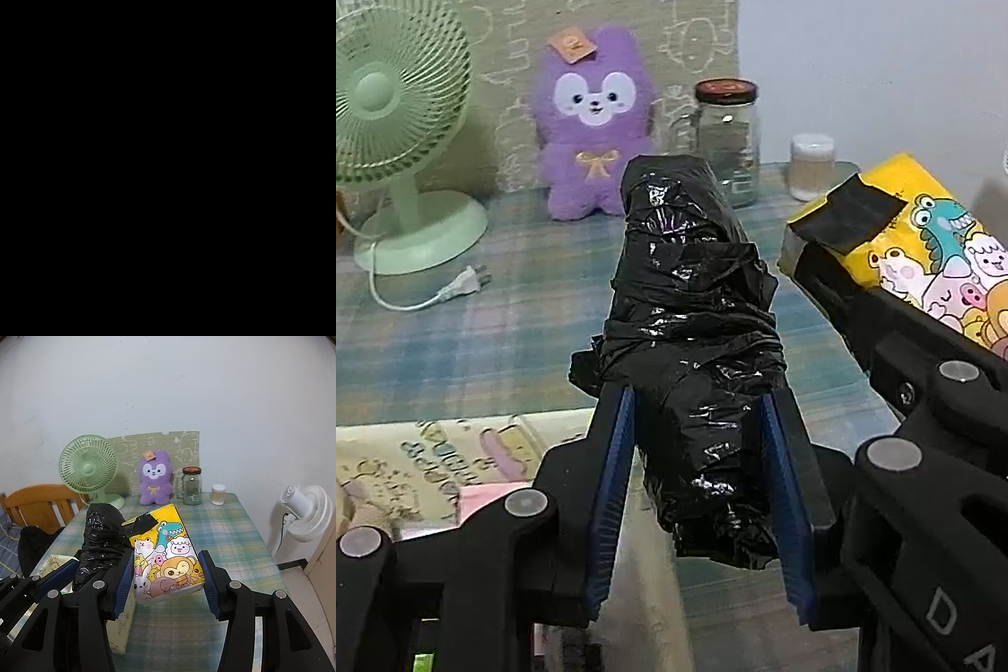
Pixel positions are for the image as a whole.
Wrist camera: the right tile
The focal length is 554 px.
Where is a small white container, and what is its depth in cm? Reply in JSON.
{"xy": [811, 163], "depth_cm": 64.2}
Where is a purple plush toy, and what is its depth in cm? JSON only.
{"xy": [592, 119], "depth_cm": 59.2}
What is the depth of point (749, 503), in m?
0.101
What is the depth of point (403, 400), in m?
0.389
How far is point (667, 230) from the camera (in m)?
0.130
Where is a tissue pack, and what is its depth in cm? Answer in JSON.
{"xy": [955, 267], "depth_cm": 12.8}
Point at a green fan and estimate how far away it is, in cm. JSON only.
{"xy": [372, 105], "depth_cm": 41.3}
